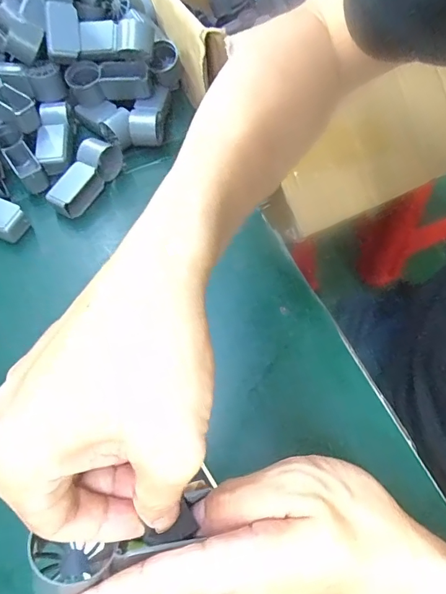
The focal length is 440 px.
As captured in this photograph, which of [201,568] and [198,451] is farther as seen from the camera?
[201,568]

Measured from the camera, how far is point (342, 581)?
0.193 m

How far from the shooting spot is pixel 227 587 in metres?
0.189

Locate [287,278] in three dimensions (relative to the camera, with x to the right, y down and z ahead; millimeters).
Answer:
(59, -17, 406)

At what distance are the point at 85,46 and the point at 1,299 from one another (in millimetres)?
325

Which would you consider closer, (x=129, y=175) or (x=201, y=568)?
(x=201, y=568)

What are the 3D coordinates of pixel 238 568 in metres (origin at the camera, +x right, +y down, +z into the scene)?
(0.007, 0.117, 0.190)

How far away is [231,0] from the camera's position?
0.879 metres

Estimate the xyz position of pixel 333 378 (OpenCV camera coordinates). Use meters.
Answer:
(0.093, 0.069, 0.373)

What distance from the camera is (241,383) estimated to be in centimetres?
37.0

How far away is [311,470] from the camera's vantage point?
208mm

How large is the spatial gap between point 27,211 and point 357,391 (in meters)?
0.392

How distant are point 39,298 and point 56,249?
0.203 feet

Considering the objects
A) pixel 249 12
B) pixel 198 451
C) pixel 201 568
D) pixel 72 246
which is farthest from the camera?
pixel 249 12

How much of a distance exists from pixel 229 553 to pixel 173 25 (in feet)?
1.755

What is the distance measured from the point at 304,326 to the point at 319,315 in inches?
0.69

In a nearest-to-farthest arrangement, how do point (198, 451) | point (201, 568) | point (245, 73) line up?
1. point (198, 451)
2. point (201, 568)
3. point (245, 73)

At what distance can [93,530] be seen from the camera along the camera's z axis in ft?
0.634

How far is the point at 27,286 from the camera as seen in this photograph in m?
0.434

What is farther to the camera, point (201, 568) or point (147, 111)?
point (147, 111)

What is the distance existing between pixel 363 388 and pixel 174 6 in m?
0.435

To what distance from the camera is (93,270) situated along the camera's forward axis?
1.456 ft

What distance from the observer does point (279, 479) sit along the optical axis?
0.676 ft
